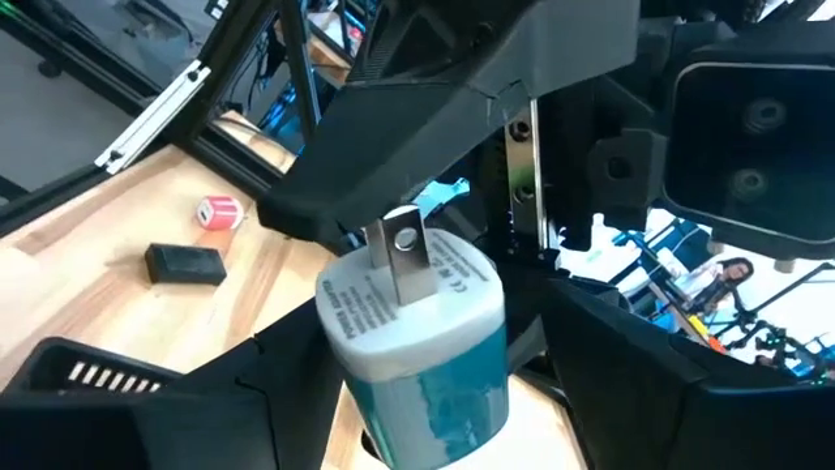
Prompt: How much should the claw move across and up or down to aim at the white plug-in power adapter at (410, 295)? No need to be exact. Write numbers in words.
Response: left: one centimetre, then up: two centimetres

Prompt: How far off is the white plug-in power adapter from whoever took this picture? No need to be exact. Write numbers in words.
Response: seven centimetres

